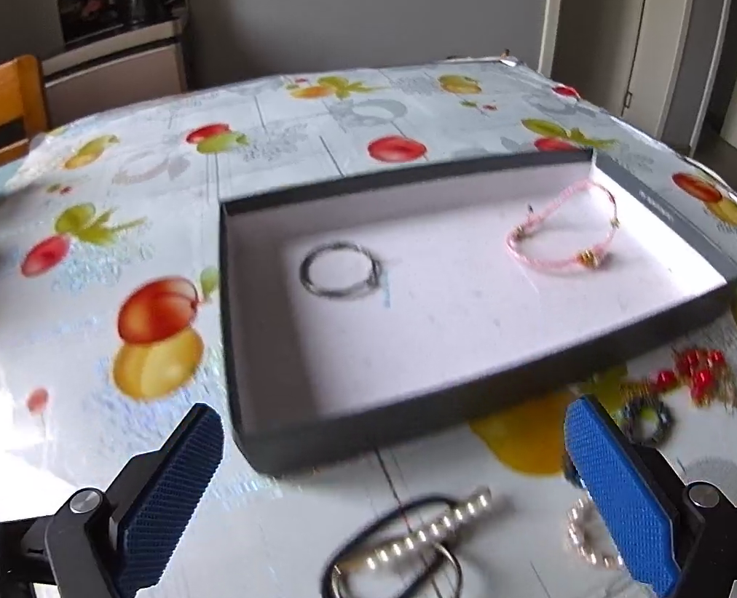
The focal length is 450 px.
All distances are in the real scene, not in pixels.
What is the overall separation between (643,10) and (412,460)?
258.6cm

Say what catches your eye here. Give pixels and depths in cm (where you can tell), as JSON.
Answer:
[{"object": "pearl bar", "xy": [417, 545], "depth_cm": 15.4}, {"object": "dark metal ring bracelet", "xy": [339, 270]}, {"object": "dark beaded ring", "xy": [648, 419]}, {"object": "fruit-print tabletop", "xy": [119, 210], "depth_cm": 35.2}, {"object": "shallow black tray", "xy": [679, 232], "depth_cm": 25.5}, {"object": "pink cord bracelet", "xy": [563, 232]}]

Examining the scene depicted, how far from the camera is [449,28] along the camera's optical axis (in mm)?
1354

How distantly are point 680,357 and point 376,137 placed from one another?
33.9cm

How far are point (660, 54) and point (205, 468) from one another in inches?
101.41

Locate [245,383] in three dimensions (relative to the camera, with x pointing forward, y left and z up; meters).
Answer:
(0.216, 0.062, -0.042)

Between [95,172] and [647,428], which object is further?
[95,172]

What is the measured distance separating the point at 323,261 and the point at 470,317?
0.327 feet

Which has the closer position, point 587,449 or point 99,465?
point 587,449

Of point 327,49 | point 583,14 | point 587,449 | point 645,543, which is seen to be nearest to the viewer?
point 645,543

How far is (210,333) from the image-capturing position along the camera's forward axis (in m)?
0.248

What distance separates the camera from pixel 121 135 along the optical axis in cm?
48.2

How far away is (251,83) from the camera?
57.6 centimetres

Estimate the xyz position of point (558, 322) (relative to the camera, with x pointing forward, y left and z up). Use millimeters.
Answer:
(240, -108, -14)

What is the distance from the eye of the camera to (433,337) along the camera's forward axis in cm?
23.7

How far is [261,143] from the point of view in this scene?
42.9 centimetres

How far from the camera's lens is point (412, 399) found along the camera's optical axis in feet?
0.546

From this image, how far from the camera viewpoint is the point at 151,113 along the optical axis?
52.7 centimetres
